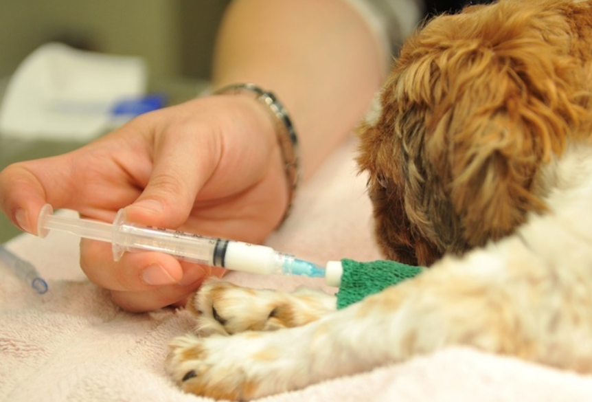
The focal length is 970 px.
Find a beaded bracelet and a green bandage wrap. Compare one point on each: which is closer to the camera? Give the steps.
Beaded bracelet: at (281, 132), depth ≈ 49.5 cm
Green bandage wrap: at (370, 278), depth ≈ 34.3 cm
Compare the depths: 34.3 < 49.5
Closer to the camera: green bandage wrap
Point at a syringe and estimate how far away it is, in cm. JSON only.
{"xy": [179, 245], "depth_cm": 37.0}
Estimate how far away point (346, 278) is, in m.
0.35
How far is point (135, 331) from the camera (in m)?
0.38
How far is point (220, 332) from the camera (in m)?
0.35
